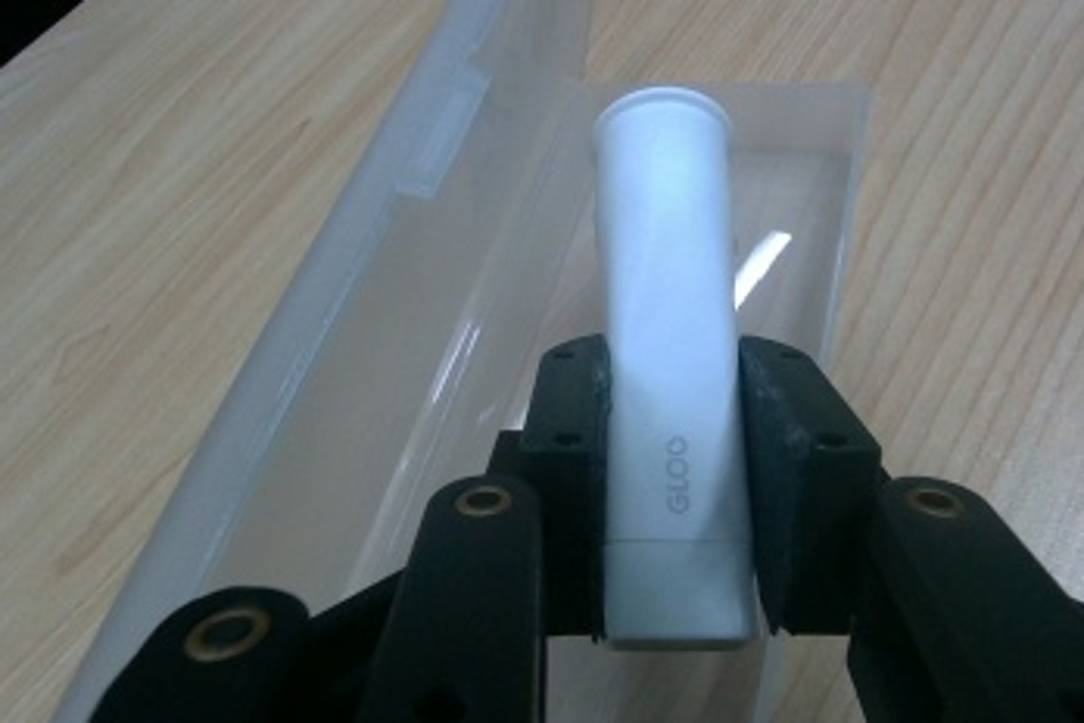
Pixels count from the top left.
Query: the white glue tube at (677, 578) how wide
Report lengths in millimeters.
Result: 18 millimeters
